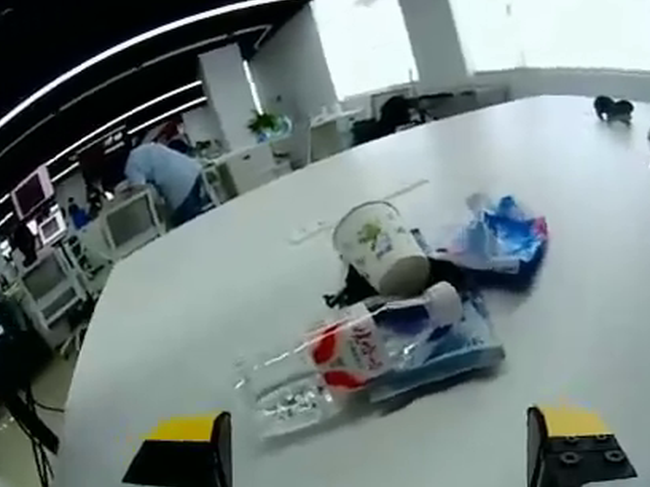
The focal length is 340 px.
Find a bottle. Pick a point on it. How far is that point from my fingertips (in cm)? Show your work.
Where the fingertips would meet: at (363, 400), depth ~ 12.4 cm
Bottle: at (295, 389), depth ~ 25.9 cm
Ahead = object depth - fingertip depth = 25.9 - 12.4 = 13.5 cm
Right of the fingertips ~ -5.9 cm
Down from the fingertips ~ 4.6 cm
Straight-line distance = sqrt(ahead**2 + right**2 + down**2) = sqrt(13.5**2 + (-5.9)**2 + 4.6**2) = 15.4 cm
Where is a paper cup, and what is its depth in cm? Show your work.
Location: (373, 241)
Edges: (356, 270), (411, 235)
Size in the image = sqrt((411 - 356)**2 + (270 - 235)**2) = 65 px
True size ~ 5.9 cm
Depth = focal length * true size / size in the image = 340 * 5.9 / 65 = 30.9 cm
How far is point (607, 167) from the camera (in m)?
0.50
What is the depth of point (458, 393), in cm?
22.4
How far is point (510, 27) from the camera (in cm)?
195.6
